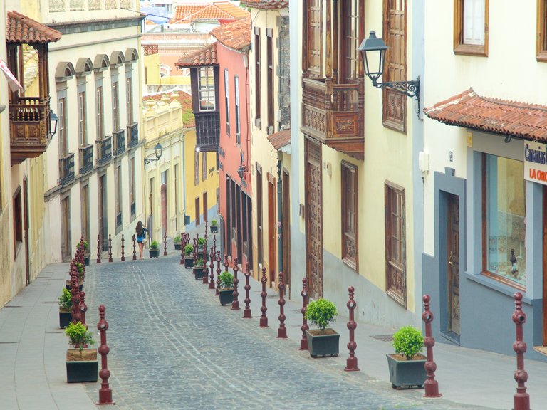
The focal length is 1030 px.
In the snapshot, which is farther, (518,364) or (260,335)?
(260,335)

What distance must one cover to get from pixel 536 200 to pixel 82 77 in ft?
82.3

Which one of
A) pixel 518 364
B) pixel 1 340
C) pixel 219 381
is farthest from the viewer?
pixel 1 340

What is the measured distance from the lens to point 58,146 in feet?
103

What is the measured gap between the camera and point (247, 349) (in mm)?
14010

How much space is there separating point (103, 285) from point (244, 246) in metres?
9.24

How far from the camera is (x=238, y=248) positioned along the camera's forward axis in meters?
35.4

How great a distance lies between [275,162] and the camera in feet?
87.1

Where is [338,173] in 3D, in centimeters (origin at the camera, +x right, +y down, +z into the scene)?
(120, -59, 1893)

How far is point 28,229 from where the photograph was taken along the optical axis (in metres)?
25.5

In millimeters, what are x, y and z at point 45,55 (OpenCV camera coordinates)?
(-5167, -3394, 23248)

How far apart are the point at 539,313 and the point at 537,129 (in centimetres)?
238

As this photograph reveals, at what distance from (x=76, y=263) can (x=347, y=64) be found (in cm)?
828

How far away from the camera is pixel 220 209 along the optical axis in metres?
42.0

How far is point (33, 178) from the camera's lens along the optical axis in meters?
27.1

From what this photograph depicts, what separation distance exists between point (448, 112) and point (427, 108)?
1046 mm

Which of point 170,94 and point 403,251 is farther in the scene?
point 170,94

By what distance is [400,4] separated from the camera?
49.4 feet

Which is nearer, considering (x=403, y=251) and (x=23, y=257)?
(x=403, y=251)

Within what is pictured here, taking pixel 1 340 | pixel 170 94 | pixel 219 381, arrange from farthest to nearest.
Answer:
pixel 170 94 → pixel 1 340 → pixel 219 381

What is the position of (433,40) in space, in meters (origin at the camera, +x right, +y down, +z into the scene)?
(2.15, -2.22, 13.79)

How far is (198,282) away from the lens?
86.6 ft

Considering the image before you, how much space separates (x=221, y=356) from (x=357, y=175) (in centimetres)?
546
